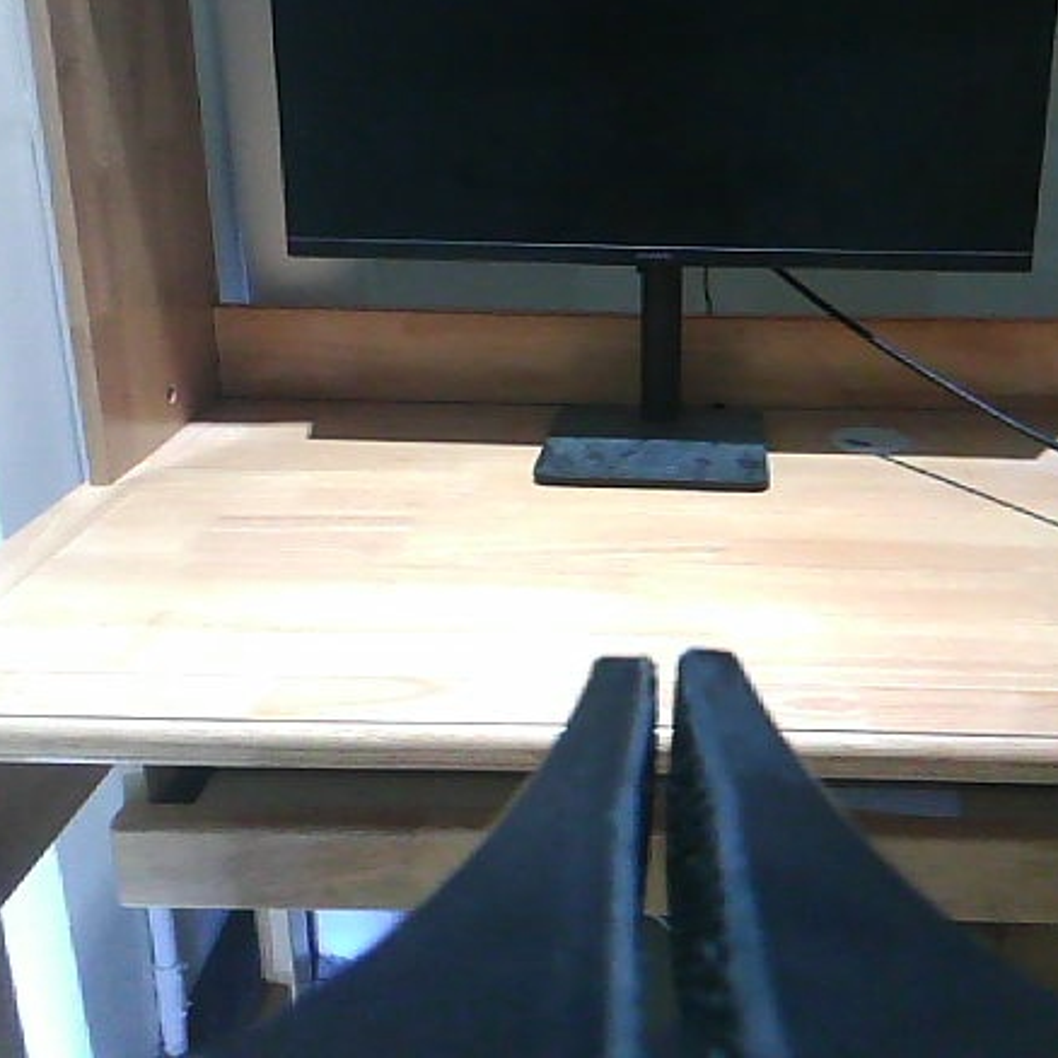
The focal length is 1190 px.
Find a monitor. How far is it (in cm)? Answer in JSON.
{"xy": [667, 68], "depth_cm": 82.9}
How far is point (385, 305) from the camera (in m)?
1.049
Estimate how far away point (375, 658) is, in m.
0.624
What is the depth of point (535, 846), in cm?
8.1
